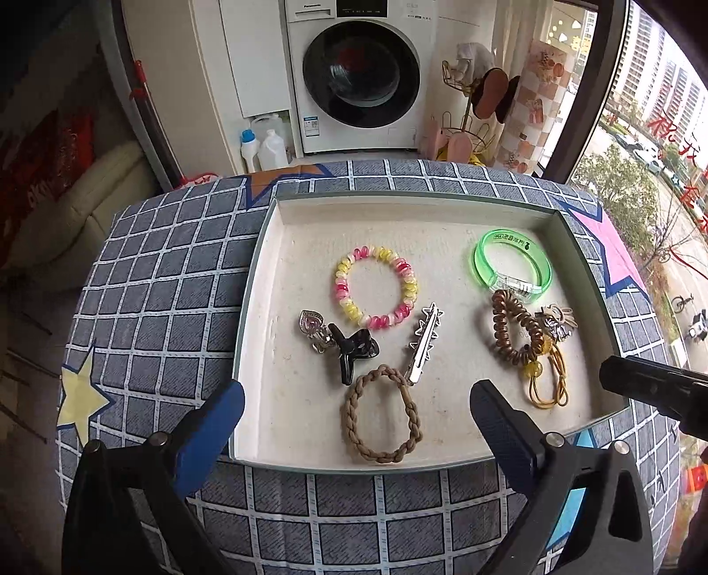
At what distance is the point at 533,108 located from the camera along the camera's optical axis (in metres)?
0.579

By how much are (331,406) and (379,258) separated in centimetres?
12.3

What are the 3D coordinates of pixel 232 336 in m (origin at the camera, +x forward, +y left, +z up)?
(0.198, 0.097, -0.027)

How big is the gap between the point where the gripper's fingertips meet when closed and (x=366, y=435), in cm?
5.9

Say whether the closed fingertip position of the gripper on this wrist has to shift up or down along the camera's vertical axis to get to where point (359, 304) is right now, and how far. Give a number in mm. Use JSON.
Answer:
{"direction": "up", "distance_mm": 33}

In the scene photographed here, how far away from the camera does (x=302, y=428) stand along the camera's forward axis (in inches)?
6.41

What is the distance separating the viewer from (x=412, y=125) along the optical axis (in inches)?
43.24

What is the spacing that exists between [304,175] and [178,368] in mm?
239

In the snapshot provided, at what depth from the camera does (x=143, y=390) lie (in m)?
0.171

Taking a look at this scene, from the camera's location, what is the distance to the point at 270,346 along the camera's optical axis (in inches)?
7.50

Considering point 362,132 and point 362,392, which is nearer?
point 362,392

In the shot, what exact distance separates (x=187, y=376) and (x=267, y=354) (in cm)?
7.3

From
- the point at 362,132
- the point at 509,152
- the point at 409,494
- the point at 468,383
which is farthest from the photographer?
the point at 362,132

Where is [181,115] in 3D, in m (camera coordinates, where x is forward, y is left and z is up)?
(0.638, 0.616, 0.654)

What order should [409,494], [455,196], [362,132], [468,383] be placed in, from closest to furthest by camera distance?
1. [409,494]
2. [468,383]
3. [455,196]
4. [362,132]

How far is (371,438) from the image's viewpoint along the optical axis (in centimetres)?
15.9

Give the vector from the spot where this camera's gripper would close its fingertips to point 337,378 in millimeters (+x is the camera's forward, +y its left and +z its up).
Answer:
(48, 13, -17)

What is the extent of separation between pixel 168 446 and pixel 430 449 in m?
0.150

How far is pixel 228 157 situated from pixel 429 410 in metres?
1.121

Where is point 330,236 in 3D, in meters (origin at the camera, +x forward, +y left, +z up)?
(0.241, 0.024, 0.059)

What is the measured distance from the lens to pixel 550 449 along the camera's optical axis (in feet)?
0.200

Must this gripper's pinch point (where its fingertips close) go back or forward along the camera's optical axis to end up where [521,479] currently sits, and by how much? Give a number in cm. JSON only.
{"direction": "back", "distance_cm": 6.8}

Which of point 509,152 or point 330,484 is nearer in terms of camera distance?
point 330,484

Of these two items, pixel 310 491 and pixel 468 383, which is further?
pixel 468 383

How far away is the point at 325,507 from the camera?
0.137 meters

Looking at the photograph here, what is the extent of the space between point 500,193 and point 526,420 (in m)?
0.288

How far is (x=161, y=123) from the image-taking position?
0.617 meters
